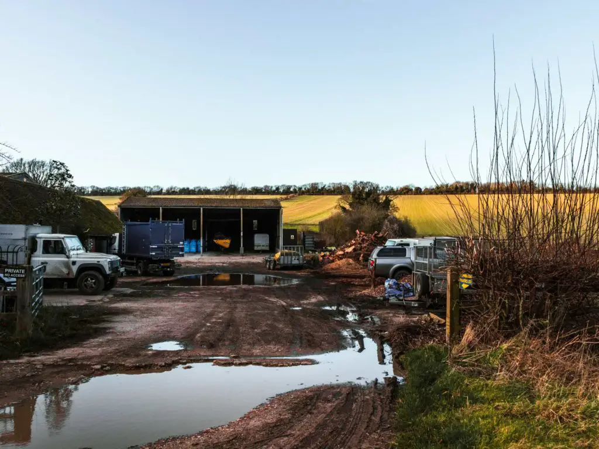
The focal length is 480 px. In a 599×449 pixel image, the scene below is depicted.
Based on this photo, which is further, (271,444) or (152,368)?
(152,368)

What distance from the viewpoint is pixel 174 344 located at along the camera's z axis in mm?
9719

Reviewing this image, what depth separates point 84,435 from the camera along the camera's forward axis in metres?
5.43

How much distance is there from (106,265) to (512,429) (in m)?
15.4

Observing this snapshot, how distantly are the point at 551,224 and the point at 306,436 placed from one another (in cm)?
501

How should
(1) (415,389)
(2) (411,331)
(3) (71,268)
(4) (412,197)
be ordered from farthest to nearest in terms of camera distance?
(4) (412,197) > (3) (71,268) > (2) (411,331) > (1) (415,389)

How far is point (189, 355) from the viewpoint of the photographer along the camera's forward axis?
887 centimetres

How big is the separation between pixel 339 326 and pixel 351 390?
4.96 m

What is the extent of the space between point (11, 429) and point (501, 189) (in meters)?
7.56

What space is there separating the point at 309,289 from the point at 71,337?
1133 cm

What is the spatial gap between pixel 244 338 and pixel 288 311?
3.70m

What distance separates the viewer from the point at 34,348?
899cm

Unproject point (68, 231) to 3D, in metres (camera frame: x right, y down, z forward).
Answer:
(-17.96, 0.57, 37.66)

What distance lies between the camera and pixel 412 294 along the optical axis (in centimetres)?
1463

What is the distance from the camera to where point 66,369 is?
786 centimetres

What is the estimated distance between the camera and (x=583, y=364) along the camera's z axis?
6512 millimetres

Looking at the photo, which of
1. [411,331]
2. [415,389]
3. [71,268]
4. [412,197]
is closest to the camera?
[415,389]

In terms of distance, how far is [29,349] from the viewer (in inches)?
351

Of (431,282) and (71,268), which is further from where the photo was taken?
(71,268)

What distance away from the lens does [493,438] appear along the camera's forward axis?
4.82 metres

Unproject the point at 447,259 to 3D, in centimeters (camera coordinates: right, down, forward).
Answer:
(269, 63, 881)

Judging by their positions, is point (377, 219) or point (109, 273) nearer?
point (109, 273)

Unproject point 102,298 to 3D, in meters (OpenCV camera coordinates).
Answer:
(-6.67, 2.51, 16.44)
